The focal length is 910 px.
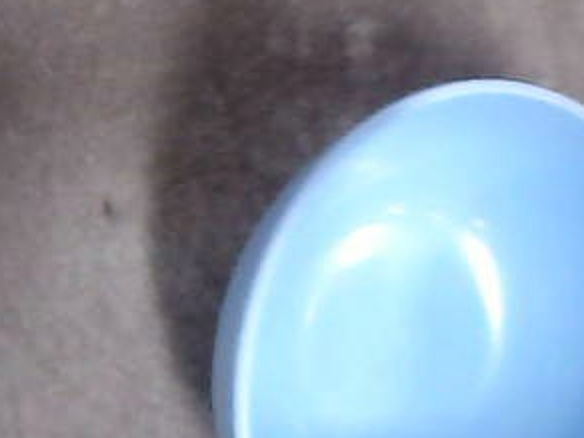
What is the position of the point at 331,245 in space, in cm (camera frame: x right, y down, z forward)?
(1.0, 0.7, 23.8)

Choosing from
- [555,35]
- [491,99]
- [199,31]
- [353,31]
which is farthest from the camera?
[555,35]

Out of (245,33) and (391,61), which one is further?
(391,61)

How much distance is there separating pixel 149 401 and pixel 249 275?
5.9 cm

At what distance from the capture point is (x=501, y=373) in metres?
0.26

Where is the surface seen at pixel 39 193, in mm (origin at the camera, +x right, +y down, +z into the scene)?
(-58, -6, 215)

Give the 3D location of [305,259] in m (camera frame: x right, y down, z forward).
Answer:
(0.003, 0.010, 0.233)

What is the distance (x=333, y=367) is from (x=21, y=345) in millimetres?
79

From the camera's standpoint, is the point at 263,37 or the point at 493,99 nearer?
the point at 493,99

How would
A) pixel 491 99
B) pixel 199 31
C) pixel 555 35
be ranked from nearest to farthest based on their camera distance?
pixel 491 99 → pixel 199 31 → pixel 555 35

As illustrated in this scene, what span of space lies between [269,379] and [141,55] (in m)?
0.09

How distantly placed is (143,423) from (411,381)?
7.6 cm

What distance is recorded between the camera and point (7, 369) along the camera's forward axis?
21.0cm

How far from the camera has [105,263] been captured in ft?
0.72

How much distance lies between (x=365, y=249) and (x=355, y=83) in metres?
0.05

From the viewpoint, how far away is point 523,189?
24.2 centimetres

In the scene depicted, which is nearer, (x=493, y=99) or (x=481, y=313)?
(x=493, y=99)

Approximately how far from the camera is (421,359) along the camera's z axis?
0.25 m

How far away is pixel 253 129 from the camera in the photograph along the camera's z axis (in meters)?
0.24

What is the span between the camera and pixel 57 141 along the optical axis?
21.7cm

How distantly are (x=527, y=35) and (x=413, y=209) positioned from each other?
0.244ft

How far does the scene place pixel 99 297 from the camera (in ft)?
0.72

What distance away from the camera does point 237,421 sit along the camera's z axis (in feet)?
0.57
